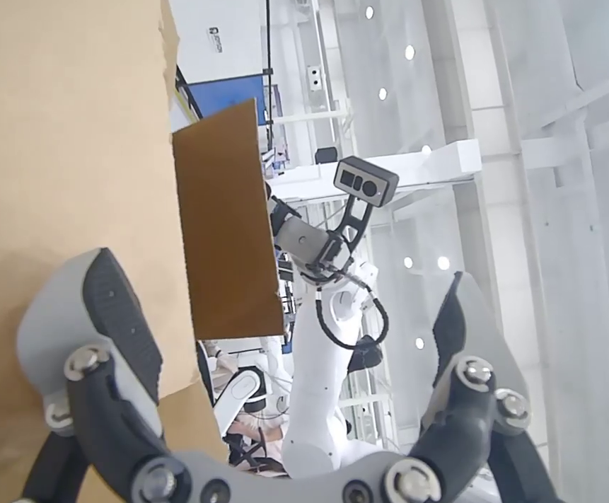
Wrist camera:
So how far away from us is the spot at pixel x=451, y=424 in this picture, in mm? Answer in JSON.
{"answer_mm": 70}
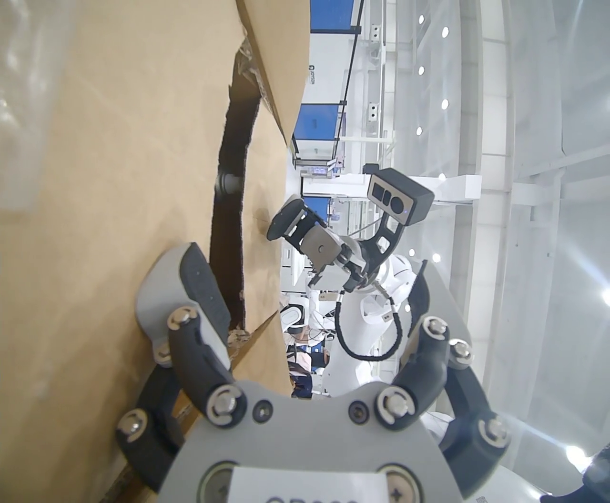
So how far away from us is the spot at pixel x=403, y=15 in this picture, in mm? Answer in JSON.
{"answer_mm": 5410}
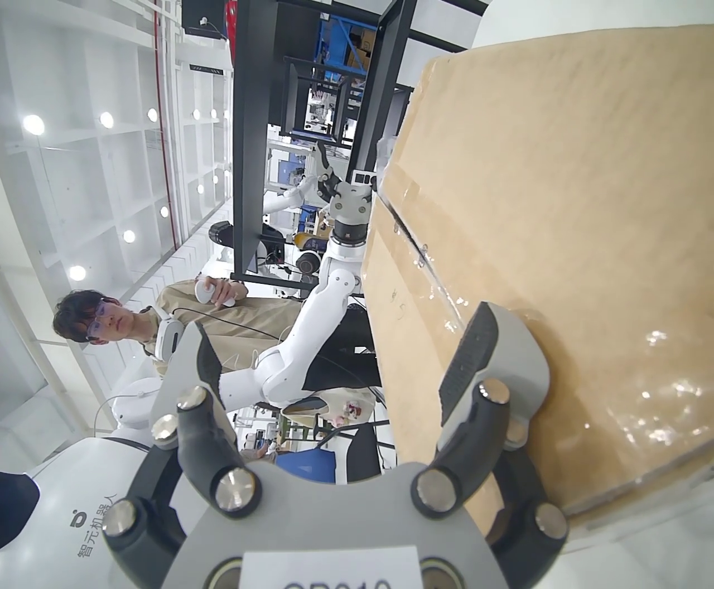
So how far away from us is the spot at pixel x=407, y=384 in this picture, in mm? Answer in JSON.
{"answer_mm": 180}
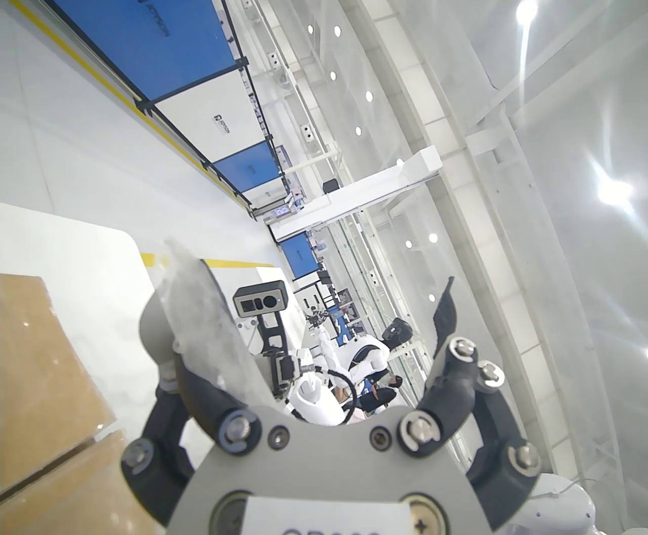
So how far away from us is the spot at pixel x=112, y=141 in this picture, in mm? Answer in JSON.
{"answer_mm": 1712}
